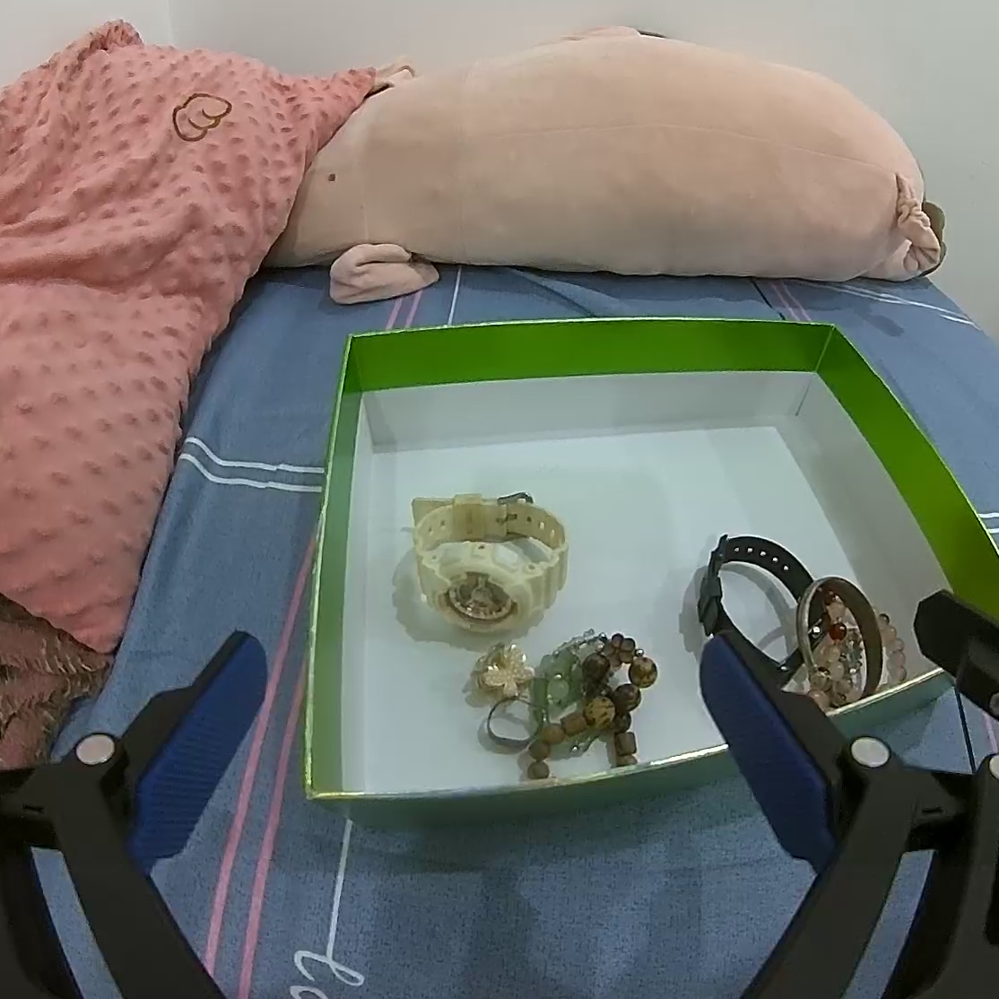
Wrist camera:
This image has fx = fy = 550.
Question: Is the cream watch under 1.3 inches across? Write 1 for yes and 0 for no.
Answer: 0

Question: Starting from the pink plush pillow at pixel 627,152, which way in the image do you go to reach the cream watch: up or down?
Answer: down

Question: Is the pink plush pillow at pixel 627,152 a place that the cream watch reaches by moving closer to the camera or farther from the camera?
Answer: farther

